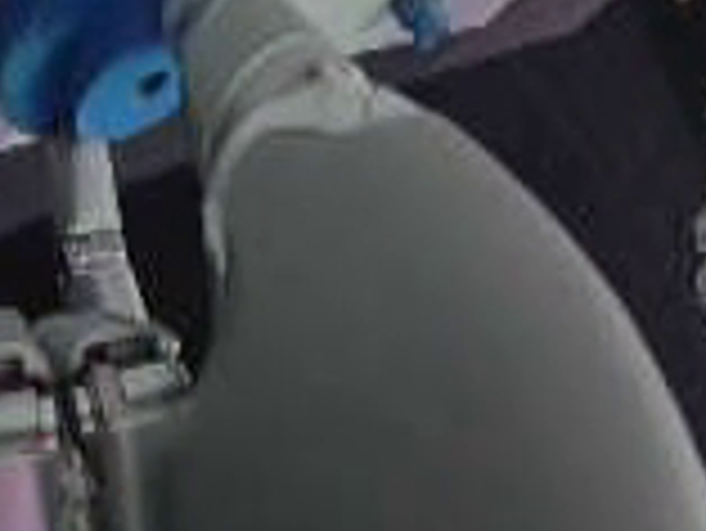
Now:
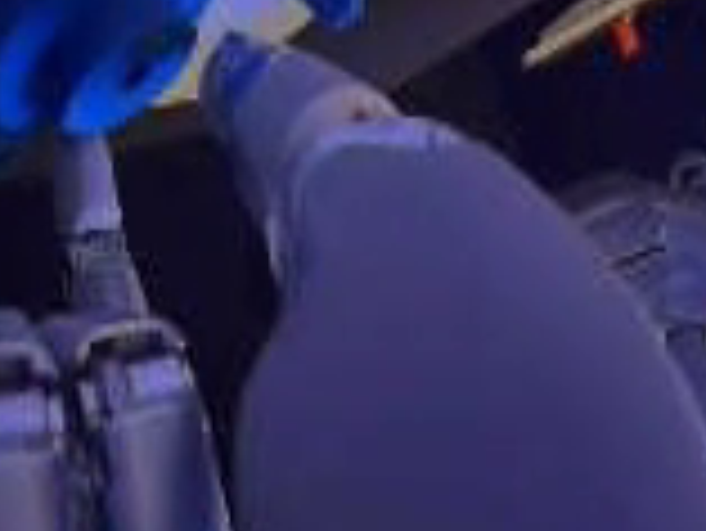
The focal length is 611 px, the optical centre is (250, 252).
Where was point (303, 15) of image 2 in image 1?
out of view
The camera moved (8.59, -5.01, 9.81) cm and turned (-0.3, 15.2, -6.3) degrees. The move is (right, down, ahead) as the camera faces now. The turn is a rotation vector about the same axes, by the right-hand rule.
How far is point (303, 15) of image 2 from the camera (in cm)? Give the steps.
In image 1: out of view, so can't triangulate
Estimated depth ≈ 25.5 cm
